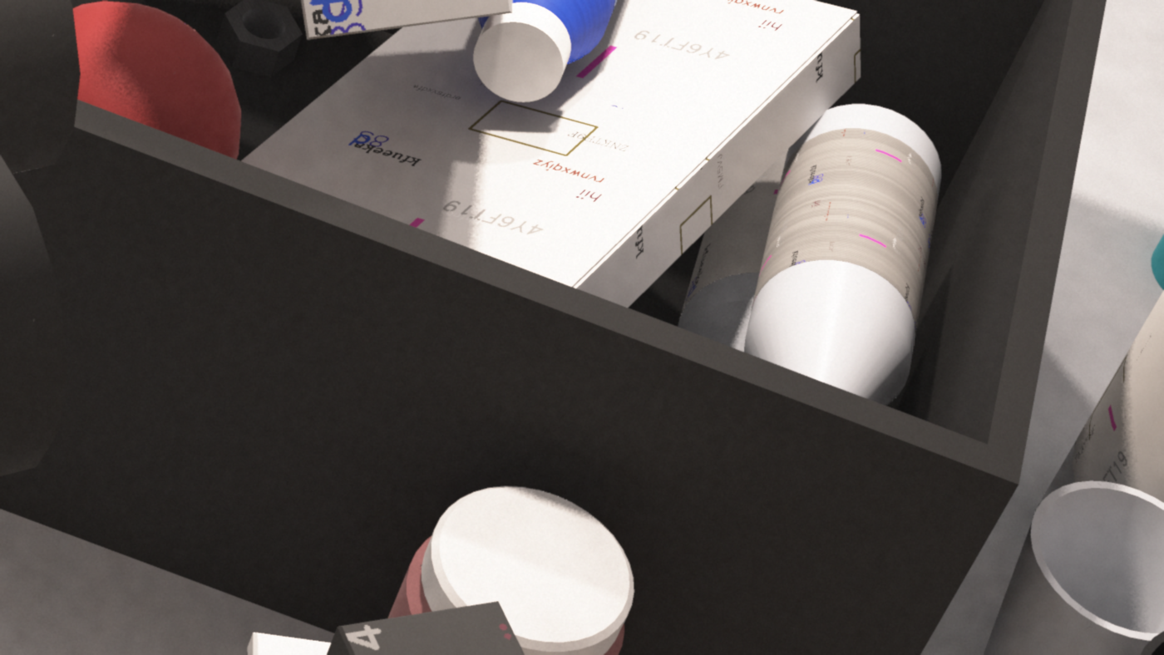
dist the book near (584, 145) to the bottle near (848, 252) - 0.09 m.
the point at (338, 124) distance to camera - 1.26 m.
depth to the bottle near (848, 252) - 1.22 m.
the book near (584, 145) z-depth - 1.24 m.
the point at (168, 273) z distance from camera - 1.13 m.
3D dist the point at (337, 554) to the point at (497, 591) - 0.11 m.
